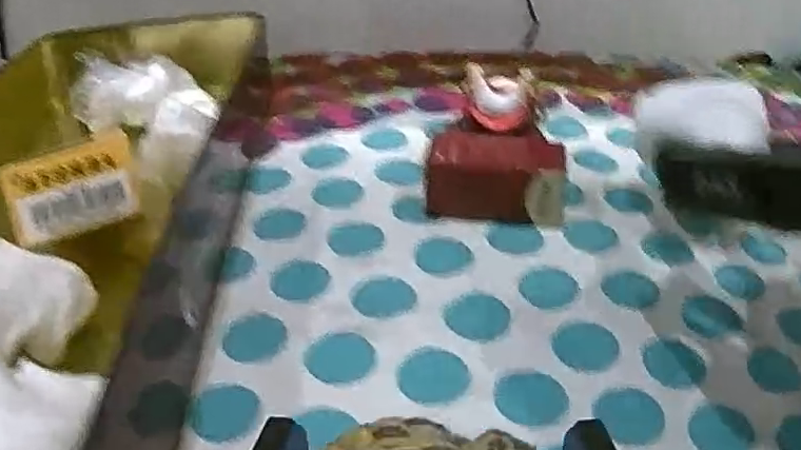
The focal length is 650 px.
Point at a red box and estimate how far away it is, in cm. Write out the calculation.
Pixel: (482, 175)
Edges: (426, 167), (565, 178)
Size in pixels = sqrt((565 - 426)^2 + (178 - 167)^2) = 139 px
Physical size: about 5.9 cm
Depth = focal length * physical size / size in pixels = 650 * 5.9 / 139 = 27.6 cm
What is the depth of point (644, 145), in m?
0.27
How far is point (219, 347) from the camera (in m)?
0.23
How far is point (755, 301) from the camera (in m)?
0.25
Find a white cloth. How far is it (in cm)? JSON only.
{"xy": [13, 298], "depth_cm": 17.6}
